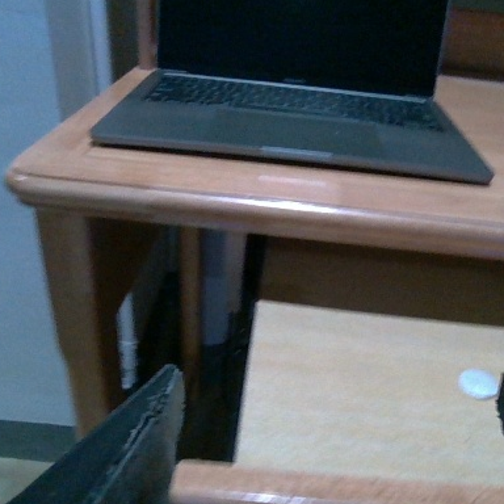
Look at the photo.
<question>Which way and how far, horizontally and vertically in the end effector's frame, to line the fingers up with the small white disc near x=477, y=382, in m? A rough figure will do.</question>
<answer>Go 0.11 metres right and 0.15 metres down.</answer>
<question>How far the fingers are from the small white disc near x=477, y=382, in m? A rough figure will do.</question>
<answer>Something like 0.25 metres.</answer>
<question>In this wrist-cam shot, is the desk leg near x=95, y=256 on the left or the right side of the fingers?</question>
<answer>Hmm, left.</answer>
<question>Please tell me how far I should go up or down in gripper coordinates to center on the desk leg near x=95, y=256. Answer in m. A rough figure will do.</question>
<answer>You'd move 0.11 metres down.</answer>
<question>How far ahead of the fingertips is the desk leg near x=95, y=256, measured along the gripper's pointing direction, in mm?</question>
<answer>About 260 millimetres along the axis.</answer>
